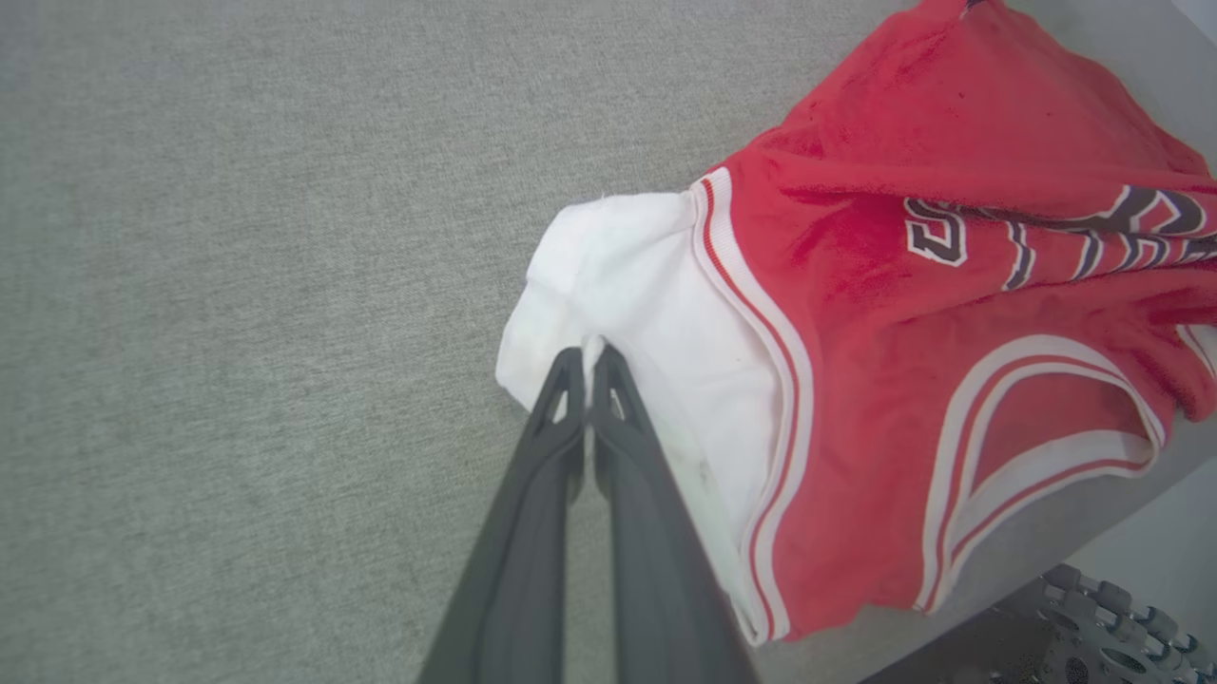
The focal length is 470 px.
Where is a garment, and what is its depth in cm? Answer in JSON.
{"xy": [857, 399], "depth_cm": 16.4}
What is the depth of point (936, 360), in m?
0.181
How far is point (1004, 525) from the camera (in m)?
0.185
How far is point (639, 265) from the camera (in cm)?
16.7
